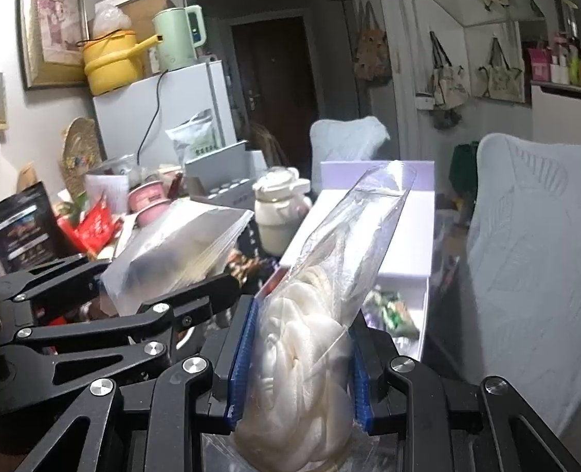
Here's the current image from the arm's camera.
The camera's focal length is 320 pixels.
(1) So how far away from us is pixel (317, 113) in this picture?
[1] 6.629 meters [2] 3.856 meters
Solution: [2]
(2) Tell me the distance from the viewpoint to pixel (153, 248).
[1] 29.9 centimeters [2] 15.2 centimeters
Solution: [2]
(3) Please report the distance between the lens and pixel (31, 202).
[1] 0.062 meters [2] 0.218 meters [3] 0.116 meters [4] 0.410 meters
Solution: [4]
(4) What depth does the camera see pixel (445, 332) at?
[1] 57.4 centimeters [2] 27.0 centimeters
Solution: [1]
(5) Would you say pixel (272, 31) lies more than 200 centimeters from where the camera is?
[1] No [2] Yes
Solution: [2]
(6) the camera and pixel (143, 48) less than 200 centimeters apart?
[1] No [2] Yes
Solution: [2]
